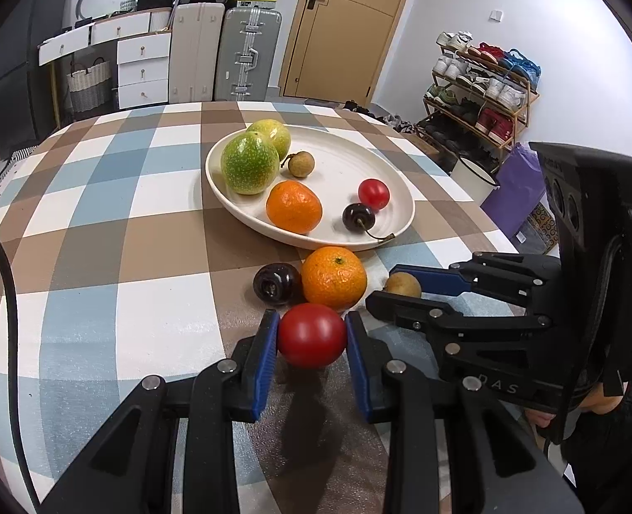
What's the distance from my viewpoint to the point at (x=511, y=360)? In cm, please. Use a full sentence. The depth of the point at (x=511, y=360) is 8.3 cm.
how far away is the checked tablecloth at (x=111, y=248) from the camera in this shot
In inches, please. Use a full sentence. The checked tablecloth at (x=111, y=248) lies at roughly 5.6 in from the camera.
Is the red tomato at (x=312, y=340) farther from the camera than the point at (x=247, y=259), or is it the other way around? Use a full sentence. Of the red tomato at (x=312, y=340) and the point at (x=247, y=259), the one farther from the camera is the point at (x=247, y=259).
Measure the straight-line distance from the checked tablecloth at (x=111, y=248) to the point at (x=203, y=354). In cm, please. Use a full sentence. In the real scene, the checked tablecloth at (x=111, y=248) and the point at (x=203, y=354) are separated by 10.8 cm, point to point.
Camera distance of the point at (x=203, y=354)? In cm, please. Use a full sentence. The point at (x=203, y=354) lies at roughly 12.2 cm from the camera.
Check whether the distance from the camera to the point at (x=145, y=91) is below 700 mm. no
